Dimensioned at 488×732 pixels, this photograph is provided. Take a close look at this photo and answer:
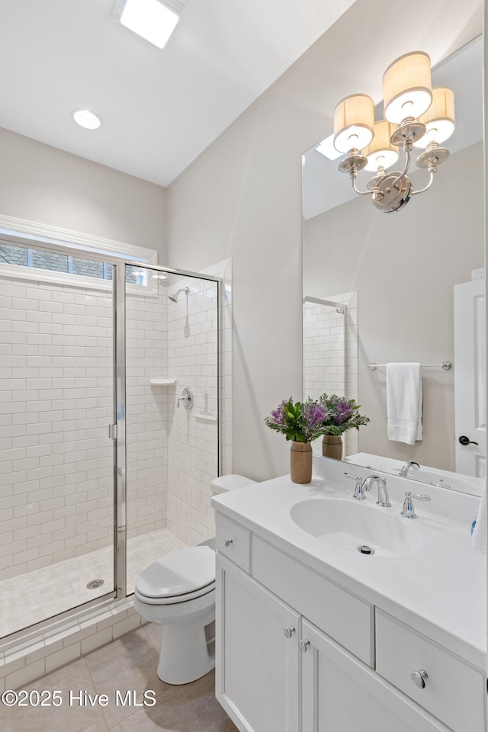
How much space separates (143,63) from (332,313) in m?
1.58

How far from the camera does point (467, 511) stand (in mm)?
1057

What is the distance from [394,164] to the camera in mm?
1267

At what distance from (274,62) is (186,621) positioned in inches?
103

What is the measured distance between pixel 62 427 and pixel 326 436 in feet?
5.23

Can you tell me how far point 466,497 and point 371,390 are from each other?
0.46 m

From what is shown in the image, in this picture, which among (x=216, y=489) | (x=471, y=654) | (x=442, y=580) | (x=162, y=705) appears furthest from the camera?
(x=216, y=489)

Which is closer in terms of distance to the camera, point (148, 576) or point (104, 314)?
point (148, 576)

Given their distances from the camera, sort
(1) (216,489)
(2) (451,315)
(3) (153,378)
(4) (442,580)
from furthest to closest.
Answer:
1. (3) (153,378)
2. (1) (216,489)
3. (2) (451,315)
4. (4) (442,580)

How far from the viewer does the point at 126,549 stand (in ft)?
6.87

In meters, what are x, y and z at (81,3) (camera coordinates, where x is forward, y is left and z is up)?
(1.47, 0.68, 1.51)

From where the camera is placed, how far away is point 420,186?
1199 millimetres

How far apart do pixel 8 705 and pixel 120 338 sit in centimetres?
165

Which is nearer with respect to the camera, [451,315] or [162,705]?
[451,315]

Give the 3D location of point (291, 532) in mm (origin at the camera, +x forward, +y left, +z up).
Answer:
(1003, -136, -474)

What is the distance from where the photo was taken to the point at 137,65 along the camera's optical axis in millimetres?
1773

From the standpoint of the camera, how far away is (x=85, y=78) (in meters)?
1.84

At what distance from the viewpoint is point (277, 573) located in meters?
1.00

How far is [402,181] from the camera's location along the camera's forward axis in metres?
1.24

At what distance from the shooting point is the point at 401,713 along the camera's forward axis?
70 centimetres

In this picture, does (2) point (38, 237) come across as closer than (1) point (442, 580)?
No

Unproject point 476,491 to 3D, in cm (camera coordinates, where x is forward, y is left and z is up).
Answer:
(106, -70, -38)

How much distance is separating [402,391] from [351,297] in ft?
1.42
